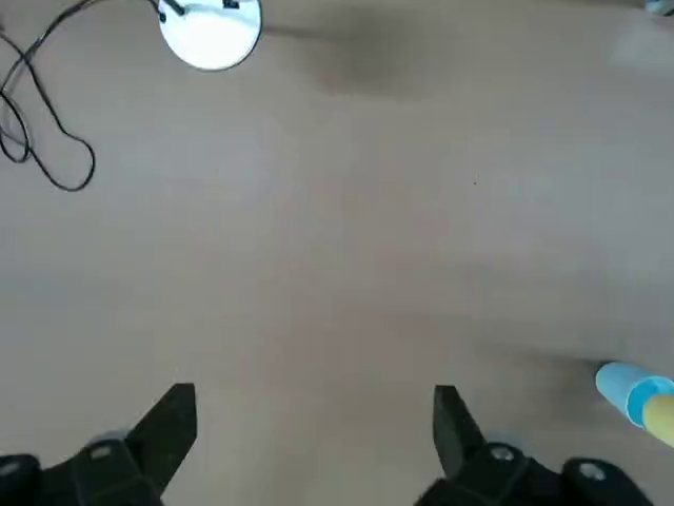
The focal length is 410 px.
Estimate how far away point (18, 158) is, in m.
0.588
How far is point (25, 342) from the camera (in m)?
0.618
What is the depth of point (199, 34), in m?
0.553
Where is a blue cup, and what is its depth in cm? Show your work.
Position in the image: (628, 385)
Edges: (615, 405), (646, 370)
Size in pixels = sqrt((646 - 615)**2 + (405 - 370)**2) = 47 px
Physical size ~ 6.5 cm
Distance from the camera = focal length * physical size / size in pixels = 410 * 6.5 / 47 = 56.7 cm
